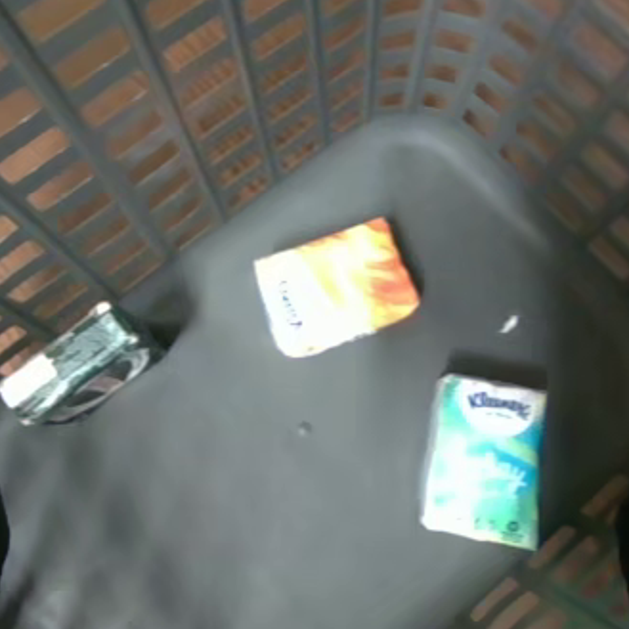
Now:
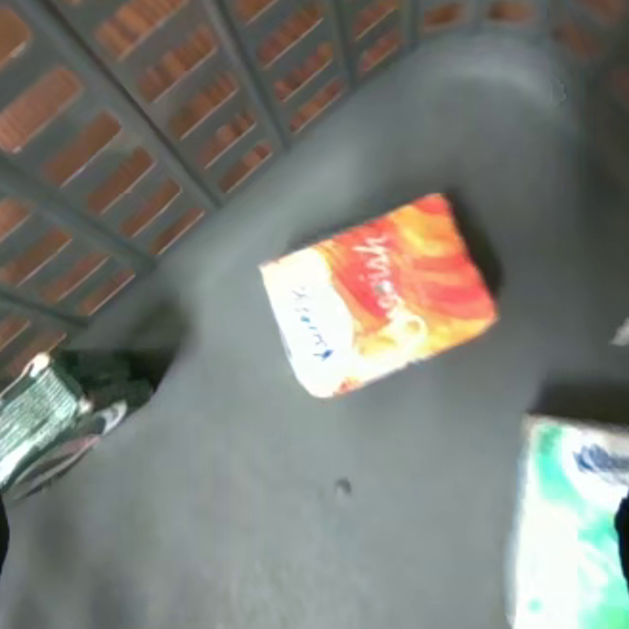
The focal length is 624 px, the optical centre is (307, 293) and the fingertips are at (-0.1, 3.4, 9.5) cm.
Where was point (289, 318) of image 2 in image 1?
[273, 297]
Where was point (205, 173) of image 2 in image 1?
[221, 193]
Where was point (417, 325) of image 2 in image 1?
[364, 307]
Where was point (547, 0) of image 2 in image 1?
[460, 97]
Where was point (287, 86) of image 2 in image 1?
[279, 141]
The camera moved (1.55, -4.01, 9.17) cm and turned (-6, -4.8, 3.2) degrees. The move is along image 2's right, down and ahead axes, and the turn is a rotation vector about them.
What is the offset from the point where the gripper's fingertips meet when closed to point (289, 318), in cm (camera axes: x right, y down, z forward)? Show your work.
In image 1: (273, 297)
Lens distortion: small
Corrected for the turn = (273, 297) rotated by (6, 4.8, -3.2) degrees = (324, 232)
Parallax in y = 232 - 318 = -86 px
Pixels from centre = 232 - 293 = -61 px
Depth = (focal length * move down - pixels from centre * move ahead) / parallax = (624 * (-4.01) - (-61) * 9.17) / (-86) = (-2502.24 - (-559.37)) / (-86) = -1942.87 / (-86) = 22.6 cm
Right of the camera = (x - centre x) * depth / focal length = (289 - 307) * 22.6 / 624 = -0.7 cm
Down from the camera = (y - centre y) * depth / focal length = (318 - 293) * 22.6 / 624 = 0.9 cm
Offset = (right, down, depth) - fingertips = (-0.7, 0.9, 22.6) - (-0.1, 3.4, 9.5) = (-0.6, -2.5, 13.1) cm
Would closing now pinch that exact spot? no
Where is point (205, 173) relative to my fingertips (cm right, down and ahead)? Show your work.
In image 1: (221, 193)
Lens distortion: small
Corrected for the turn = (221, 193) rotated by (6, 4.8, -3.2) degrees = (265, 129)
Parallax in x = 265 - 205 = 60 px
Pixels from centre = 265 - 307 = -42 px
Depth = (focal length * move right - pixels from centre * move ahead) / parallax = (624 * 1.55 - (-42) * 9.17) / 60 = (967.2 - (-385.14)) / 60 = 1352.34 / 60 = 22.5 cm
Right of the camera = (x - centre x) * depth / focal length = (205 - 307) * 22.5 / 624 = -3.7 cm
Down from the camera = (y - centre y) * depth / focal length = (173 - 293) * 22.5 / 624 = -4.3 cm
Offset = (right, down, depth) - fingertips = (-3.7, -4.3, 22.5) - (-0.1, 3.4, 9.5) = (-3.6, -7.7, 13.0) cm
Would closing now pinch that exact spot? no
